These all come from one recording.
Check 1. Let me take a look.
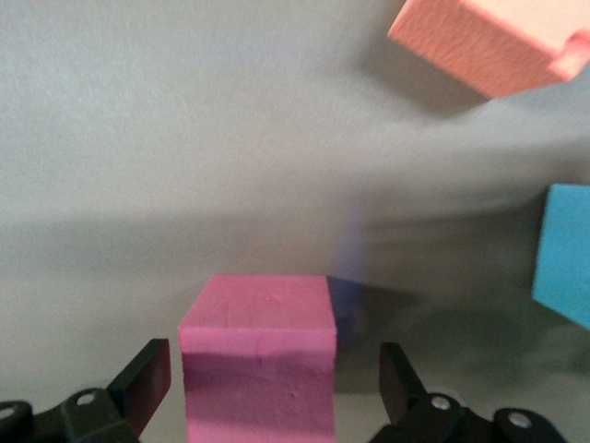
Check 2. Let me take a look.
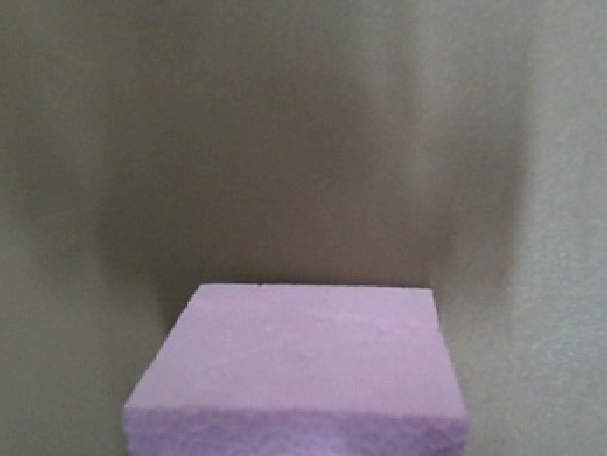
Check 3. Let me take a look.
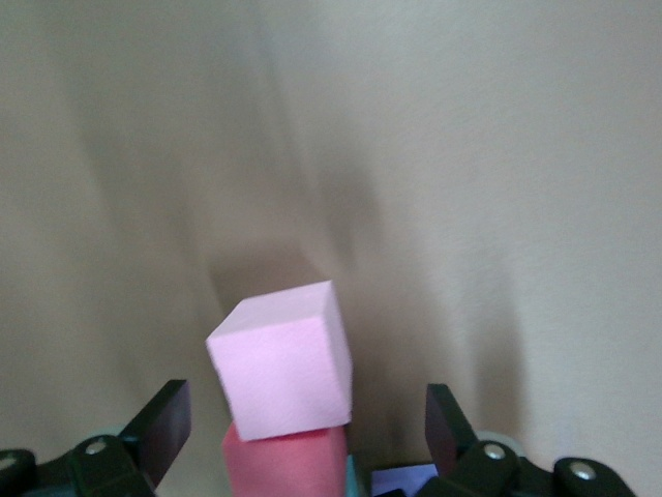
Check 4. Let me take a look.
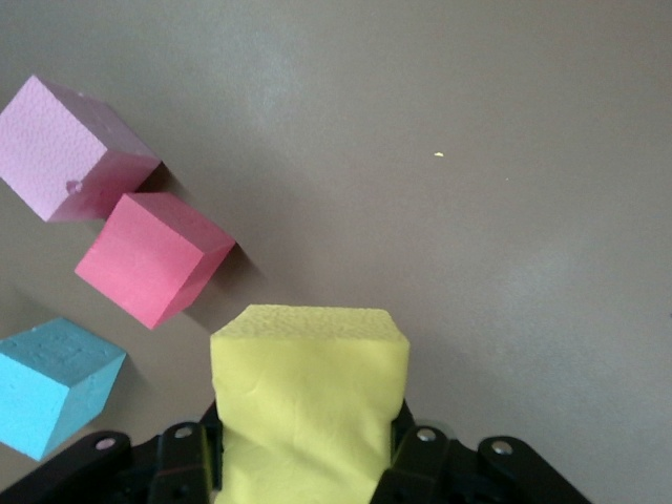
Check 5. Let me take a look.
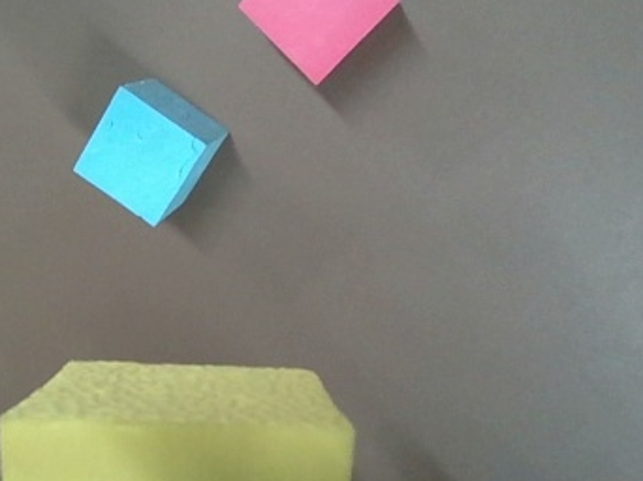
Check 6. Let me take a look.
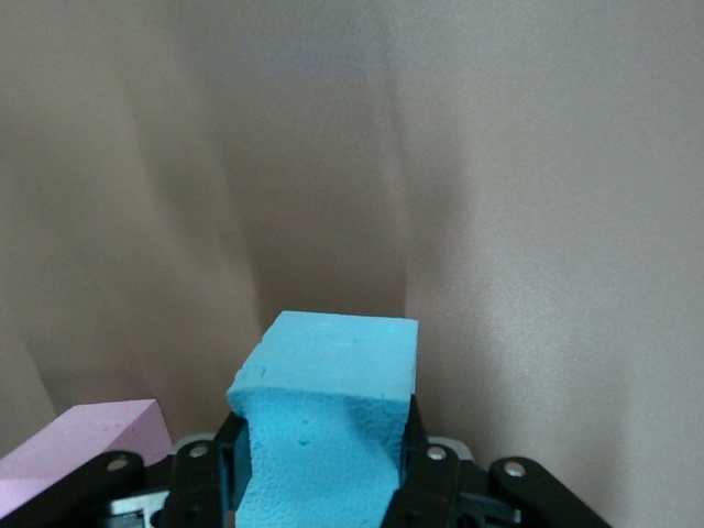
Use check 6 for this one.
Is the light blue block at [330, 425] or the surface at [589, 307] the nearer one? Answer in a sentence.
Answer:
It looks like the light blue block at [330, 425] is nearer.
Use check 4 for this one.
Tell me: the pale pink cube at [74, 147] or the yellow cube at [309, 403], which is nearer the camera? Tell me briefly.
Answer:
Pretty sure it's the yellow cube.
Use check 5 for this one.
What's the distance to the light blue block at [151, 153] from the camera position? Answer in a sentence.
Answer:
The camera is 40.9 cm from the light blue block at [151, 153].
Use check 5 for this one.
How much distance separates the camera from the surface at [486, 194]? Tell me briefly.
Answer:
46.3 cm.
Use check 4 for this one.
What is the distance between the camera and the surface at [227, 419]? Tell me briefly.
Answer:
I'd say 12.4 cm.
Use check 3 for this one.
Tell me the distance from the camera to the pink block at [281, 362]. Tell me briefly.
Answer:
It's about 19.6 cm away.
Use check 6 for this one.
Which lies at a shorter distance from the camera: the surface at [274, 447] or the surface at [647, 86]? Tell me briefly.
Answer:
The nearer one is the surface at [274, 447].
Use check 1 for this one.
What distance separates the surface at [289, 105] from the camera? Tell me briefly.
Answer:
16.9 cm from the camera.
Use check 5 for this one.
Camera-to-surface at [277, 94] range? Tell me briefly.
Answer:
Close to 45.6 cm.
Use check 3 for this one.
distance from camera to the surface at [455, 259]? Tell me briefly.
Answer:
It's about 24.1 cm away.
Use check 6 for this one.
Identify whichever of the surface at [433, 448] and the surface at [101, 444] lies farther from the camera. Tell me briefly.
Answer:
I'd go with the surface at [101, 444].
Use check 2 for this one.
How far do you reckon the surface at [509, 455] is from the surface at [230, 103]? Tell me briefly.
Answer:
I'd say 12.0 cm.
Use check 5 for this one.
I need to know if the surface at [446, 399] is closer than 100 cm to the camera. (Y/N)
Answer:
Y
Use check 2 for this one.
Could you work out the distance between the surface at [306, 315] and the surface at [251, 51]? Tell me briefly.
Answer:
Around 6.4 cm.
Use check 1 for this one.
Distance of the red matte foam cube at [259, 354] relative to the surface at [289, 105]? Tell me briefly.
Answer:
About 11.1 cm apart.
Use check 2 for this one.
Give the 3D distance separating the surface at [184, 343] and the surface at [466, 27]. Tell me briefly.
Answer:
About 9.4 cm apart.
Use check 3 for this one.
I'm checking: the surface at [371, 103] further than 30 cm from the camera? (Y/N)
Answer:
N
